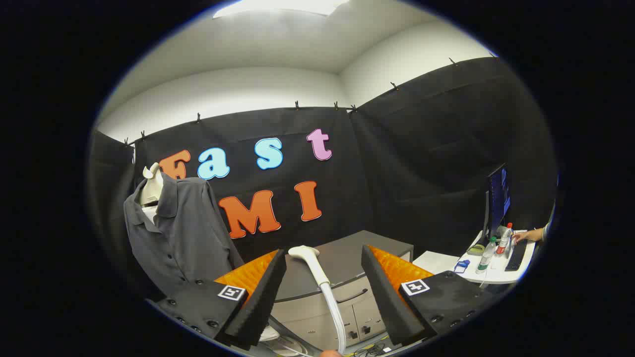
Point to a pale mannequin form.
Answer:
(150, 191)

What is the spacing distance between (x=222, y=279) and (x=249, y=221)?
41.08 inches

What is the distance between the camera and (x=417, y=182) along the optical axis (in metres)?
1.06

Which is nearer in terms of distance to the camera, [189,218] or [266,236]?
[189,218]

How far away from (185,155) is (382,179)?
1.59m

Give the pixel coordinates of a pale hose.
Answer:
(336,317)

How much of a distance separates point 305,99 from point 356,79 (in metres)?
0.76

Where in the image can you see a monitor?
[497,198]

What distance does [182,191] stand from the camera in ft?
1.15

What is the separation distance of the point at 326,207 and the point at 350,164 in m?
0.49

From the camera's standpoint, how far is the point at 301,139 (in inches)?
49.48

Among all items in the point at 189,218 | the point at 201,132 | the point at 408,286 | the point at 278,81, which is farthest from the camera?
the point at 278,81

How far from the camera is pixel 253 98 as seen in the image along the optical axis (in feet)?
4.24

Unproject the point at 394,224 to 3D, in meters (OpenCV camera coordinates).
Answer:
(0.635, 0.390, 1.279)

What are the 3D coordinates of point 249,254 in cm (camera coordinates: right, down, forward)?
(-51.1, 56.2, 98.0)

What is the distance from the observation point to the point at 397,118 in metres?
1.09

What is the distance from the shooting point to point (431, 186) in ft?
3.15

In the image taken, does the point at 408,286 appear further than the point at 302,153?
No

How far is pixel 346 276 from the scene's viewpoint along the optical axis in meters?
0.40

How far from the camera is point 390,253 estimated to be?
462 millimetres
